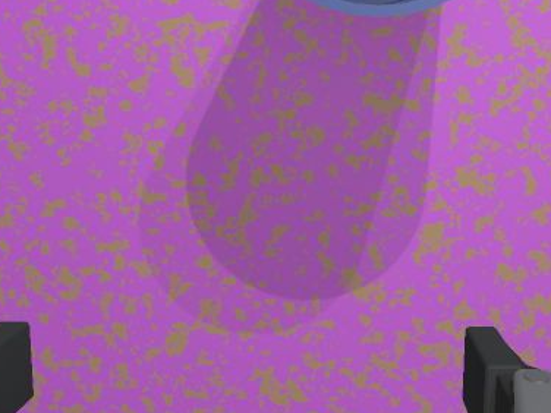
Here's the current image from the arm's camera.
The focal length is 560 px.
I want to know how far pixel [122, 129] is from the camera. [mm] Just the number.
241
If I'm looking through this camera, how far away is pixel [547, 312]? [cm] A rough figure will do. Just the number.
23
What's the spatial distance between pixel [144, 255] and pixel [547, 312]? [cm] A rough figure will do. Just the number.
17
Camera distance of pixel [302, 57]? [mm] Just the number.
225
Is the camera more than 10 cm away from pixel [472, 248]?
Yes
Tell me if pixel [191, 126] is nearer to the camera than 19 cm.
No
